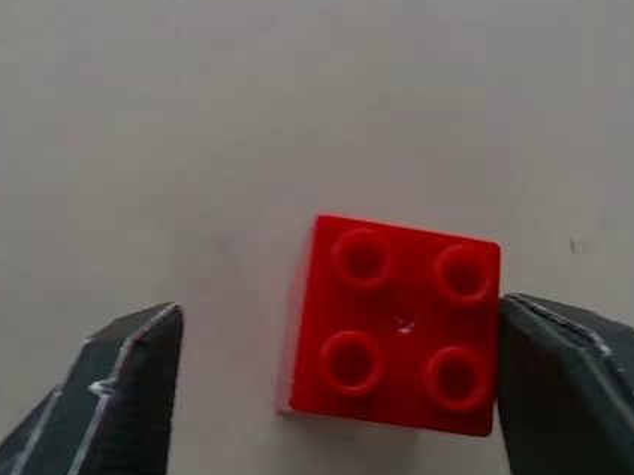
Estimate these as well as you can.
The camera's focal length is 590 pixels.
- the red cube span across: 3.3 cm.
